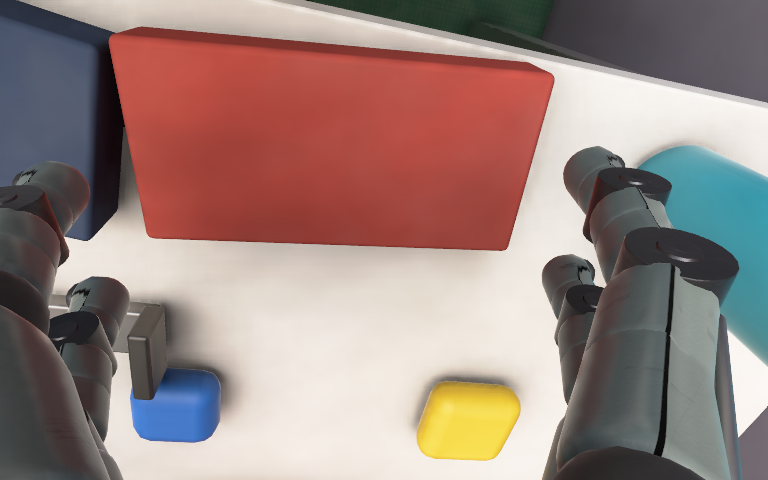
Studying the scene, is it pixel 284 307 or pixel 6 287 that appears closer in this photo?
pixel 6 287

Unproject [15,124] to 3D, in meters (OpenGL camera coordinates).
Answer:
(-0.130, 0.041, -0.158)

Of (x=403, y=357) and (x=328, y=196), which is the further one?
(x=403, y=357)

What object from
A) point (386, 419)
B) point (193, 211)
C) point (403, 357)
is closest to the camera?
point (193, 211)

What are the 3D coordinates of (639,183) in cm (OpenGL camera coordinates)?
(5.9, 1.3, -10.3)

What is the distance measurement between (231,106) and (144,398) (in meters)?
0.159

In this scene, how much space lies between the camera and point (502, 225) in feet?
0.656

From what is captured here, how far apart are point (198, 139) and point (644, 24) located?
2.251 feet

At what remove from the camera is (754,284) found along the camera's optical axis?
0.502 feet

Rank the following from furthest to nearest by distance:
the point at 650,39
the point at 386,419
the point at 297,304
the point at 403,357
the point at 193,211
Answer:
the point at 650,39, the point at 386,419, the point at 403,357, the point at 297,304, the point at 193,211

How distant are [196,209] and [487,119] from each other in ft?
0.402

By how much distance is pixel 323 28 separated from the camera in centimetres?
17.8

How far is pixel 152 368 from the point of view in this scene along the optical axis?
0.220 meters

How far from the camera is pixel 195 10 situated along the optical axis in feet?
0.560

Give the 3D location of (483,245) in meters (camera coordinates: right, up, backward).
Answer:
(0.046, -0.003, -0.205)

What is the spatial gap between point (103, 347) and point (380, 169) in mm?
112

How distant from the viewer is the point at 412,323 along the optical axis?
0.263 metres

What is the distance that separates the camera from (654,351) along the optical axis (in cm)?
5.6

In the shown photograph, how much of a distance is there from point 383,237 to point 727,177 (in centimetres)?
14.4

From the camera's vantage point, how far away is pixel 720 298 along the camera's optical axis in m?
0.073

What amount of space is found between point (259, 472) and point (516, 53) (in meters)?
0.317

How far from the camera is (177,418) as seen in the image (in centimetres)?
24.9

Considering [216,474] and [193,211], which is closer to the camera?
[193,211]
